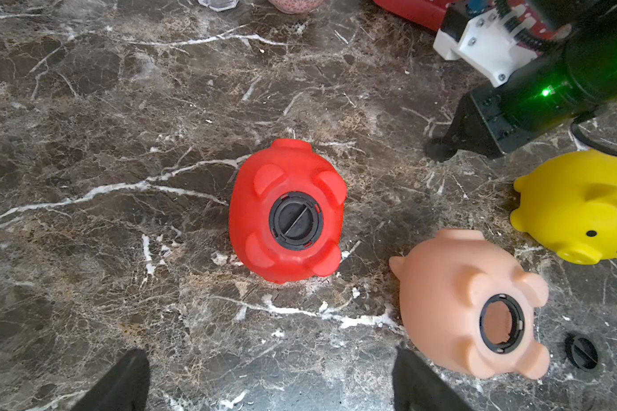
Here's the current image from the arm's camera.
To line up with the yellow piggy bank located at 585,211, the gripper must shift right.
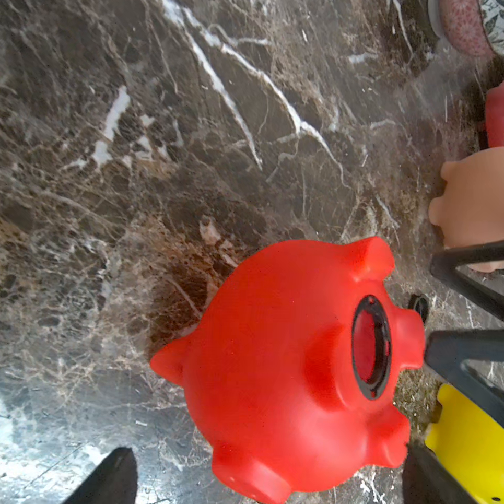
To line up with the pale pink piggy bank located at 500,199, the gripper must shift right.
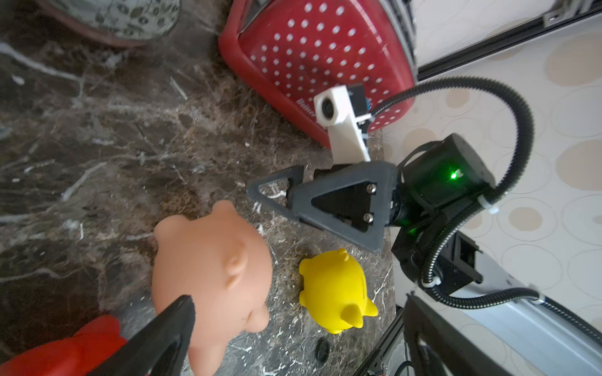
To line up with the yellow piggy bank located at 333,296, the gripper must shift right.
